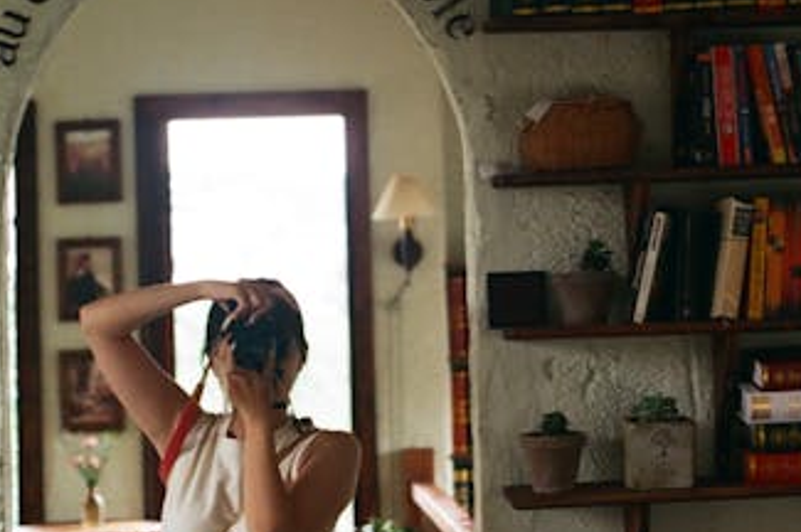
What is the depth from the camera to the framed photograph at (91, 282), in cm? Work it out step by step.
Edge pixels: (76, 238), (76, 321)
Physical size across the line of sight ≈ 32.3 cm
Size in pixels = 321 − 238 = 83 px
Focal length ≈ 2270 px
Depth = focal length × physical size ÷ size in pixels = 2270 × 32.3 ÷ 83 = 883.4 cm
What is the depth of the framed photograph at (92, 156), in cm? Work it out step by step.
Edge pixels: (89, 118), (89, 205)
Physical size across the line of sight ≈ 33.9 cm
Size in pixels = 205 − 118 = 87 px
Depth = focal length × physical size ÷ size in pixels = 2270 × 33.9 ÷ 87 = 884.5 cm
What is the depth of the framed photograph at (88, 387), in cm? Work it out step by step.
Edge pixels: (84, 348), (84, 434)
Physical size across the line of sight ≈ 33.3 cm
Size in pixels = 434 − 348 = 86 px
Depth = focal length × physical size ÷ size in pixels = 2270 × 33.3 ÷ 86 = 879.0 cm
